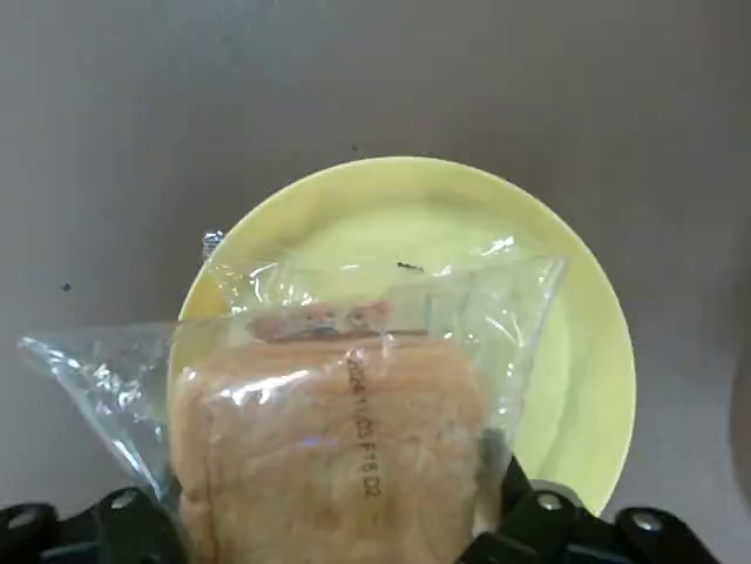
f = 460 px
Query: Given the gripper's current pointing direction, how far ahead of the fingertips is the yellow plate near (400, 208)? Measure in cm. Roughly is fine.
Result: 4 centimeters.
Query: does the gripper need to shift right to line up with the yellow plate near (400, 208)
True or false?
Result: True.
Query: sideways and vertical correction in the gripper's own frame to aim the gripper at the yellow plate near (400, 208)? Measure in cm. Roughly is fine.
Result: Right by 2 centimeters, then up by 8 centimeters.
